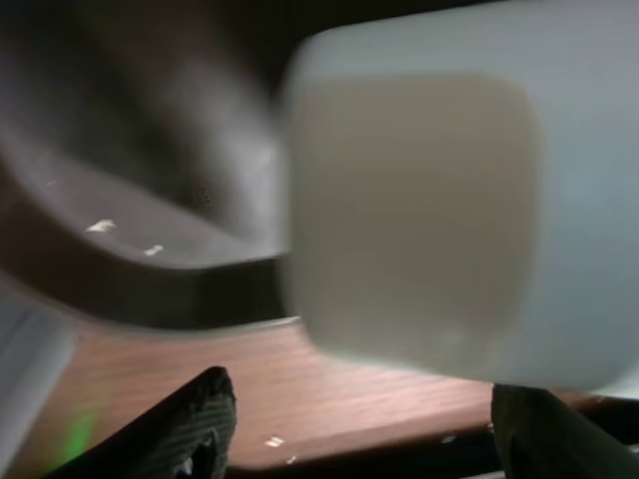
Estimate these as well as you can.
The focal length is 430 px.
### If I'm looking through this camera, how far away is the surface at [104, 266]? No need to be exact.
12 cm

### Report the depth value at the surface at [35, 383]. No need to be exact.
12 cm

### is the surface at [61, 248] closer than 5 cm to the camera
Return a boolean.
false

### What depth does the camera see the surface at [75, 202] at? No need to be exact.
11 cm

